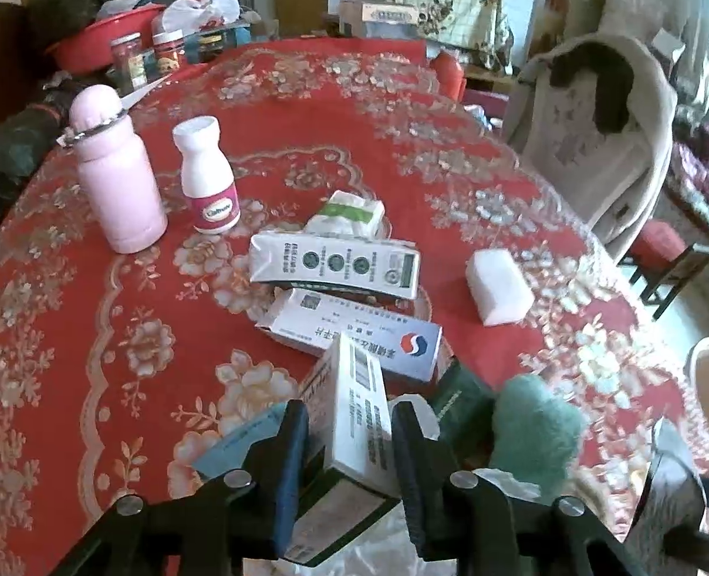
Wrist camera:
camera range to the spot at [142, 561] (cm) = 4.7
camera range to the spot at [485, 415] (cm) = 20.4
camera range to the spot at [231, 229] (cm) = 33.3
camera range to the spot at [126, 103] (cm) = 58.6
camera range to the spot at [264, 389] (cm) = 22.6
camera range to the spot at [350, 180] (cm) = 39.7
